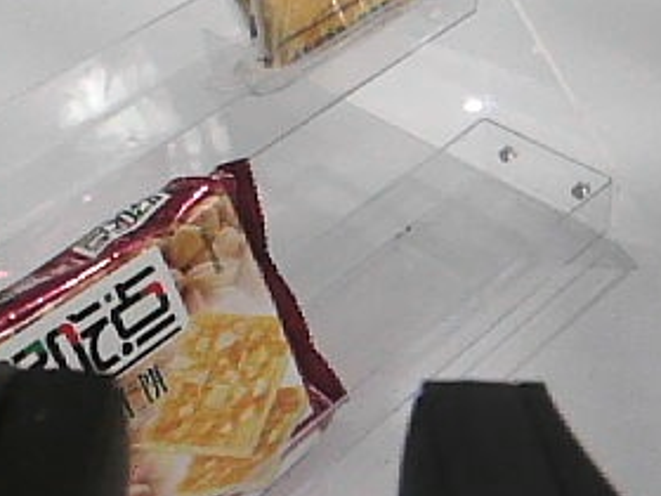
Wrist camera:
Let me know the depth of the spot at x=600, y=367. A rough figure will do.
51 cm.

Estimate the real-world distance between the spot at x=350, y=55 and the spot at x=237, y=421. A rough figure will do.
17 cm.

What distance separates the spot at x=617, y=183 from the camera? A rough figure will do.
59 cm.

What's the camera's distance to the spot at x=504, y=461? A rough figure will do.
10 cm.

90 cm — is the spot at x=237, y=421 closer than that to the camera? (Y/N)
Y.

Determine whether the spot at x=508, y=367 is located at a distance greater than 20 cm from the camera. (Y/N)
Y.

